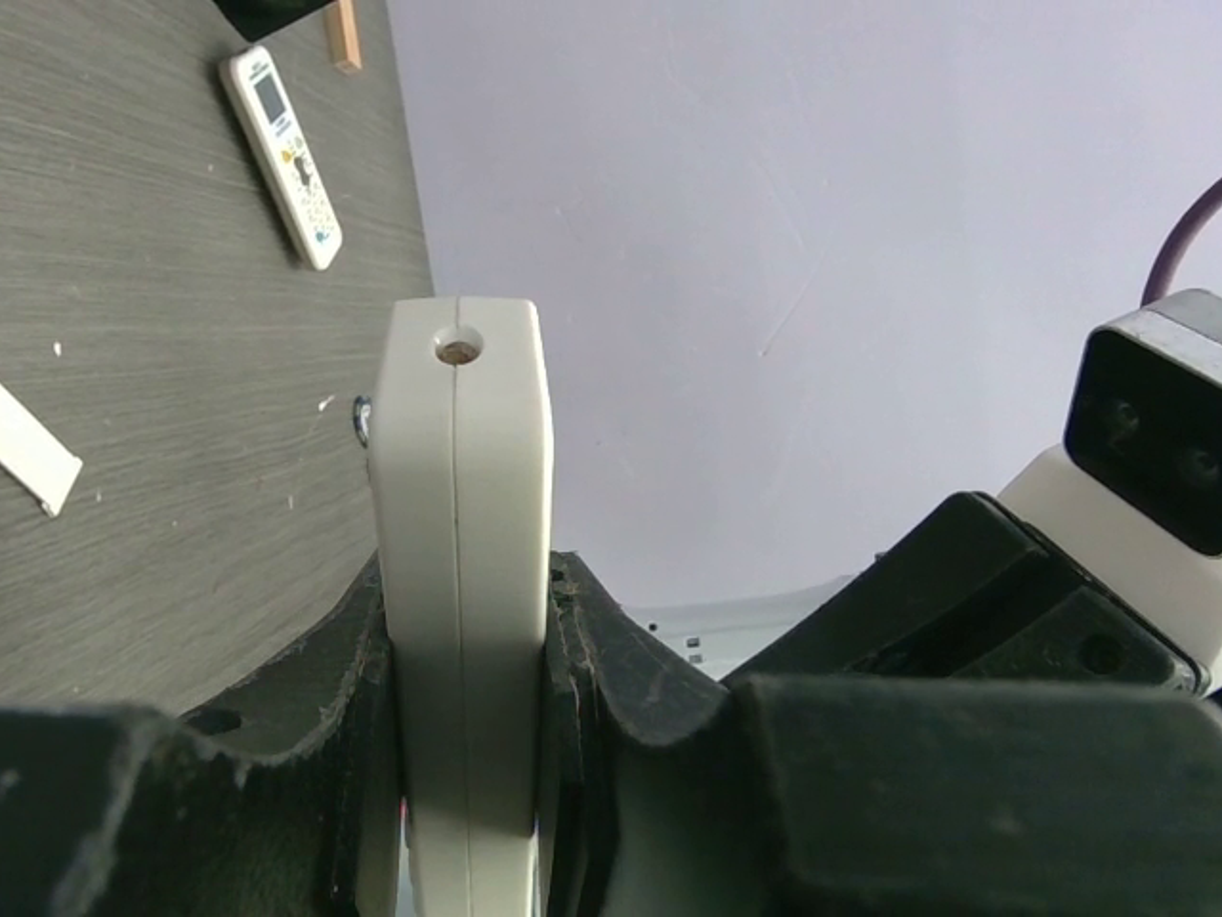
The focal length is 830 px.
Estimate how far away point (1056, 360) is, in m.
0.737
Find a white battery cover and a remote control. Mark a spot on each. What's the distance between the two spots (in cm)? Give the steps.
White battery cover: at (10, 436), depth ≈ 30.1 cm
Remote control: at (289, 161), depth ≈ 50.5 cm
Gap across the image ≈ 18.2 cm
Depth gap = 50.5 - 30.1 = 20.4 cm
Straight-line distance = sqrt(gap across the image^2 + depth gap^2) = sqrt(18.2^2 + 20.4^2) = 27.3 cm
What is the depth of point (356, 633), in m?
0.105
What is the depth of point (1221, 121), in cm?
68.8
